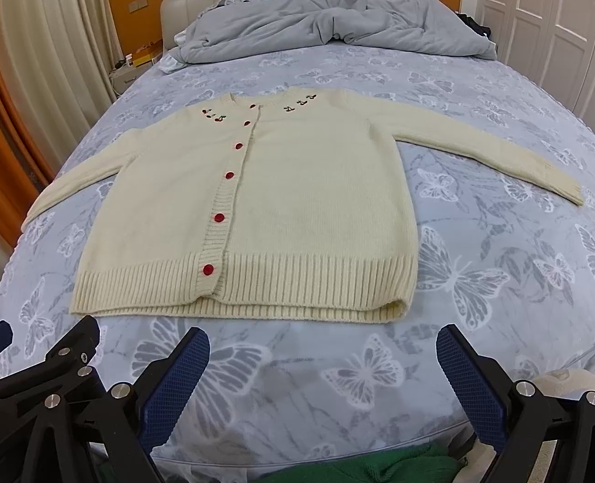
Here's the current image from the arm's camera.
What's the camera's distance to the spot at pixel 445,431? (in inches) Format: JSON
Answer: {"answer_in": 7.5}
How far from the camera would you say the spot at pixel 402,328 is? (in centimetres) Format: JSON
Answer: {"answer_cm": 25.7}
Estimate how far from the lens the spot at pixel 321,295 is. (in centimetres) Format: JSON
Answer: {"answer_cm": 28.4}
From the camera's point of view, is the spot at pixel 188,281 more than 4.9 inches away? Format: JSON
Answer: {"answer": true}
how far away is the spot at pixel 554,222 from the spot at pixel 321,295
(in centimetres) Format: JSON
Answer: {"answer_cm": 39.2}
